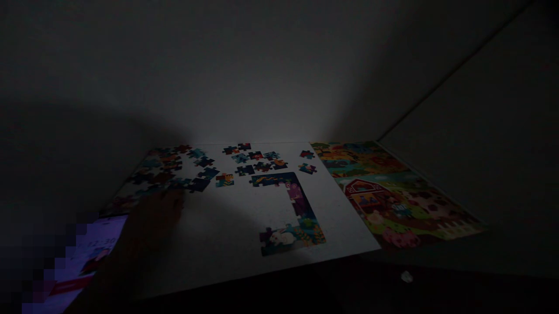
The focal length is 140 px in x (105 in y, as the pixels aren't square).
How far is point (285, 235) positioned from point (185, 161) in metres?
0.39

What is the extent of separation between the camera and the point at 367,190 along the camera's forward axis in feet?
1.30

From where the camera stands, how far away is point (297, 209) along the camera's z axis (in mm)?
330

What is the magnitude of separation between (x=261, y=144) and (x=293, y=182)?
0.790 feet

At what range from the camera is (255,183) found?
1.248 feet

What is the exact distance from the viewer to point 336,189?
388 mm

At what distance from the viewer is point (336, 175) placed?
432mm

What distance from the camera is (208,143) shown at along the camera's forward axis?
0.51 metres

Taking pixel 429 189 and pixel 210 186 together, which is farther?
pixel 429 189

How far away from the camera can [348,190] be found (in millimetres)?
390

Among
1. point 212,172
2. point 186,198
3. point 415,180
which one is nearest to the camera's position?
point 186,198

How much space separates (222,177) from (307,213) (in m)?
0.26

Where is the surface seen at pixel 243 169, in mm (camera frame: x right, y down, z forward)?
(-103, 50, 418)

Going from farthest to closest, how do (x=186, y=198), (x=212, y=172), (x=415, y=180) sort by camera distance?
(x=415, y=180), (x=212, y=172), (x=186, y=198)

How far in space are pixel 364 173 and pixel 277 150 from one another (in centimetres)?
31.9

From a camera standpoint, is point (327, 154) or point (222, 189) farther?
point (327, 154)

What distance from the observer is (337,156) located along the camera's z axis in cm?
51.5

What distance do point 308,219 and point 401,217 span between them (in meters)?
0.24

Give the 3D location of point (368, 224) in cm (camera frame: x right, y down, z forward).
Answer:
(21.5, 20.8, 31.9)

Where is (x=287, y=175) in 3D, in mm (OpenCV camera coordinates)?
(31, 72, 414)

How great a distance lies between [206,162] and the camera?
432 mm

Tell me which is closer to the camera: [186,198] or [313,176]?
[186,198]

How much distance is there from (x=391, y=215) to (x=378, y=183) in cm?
12.3
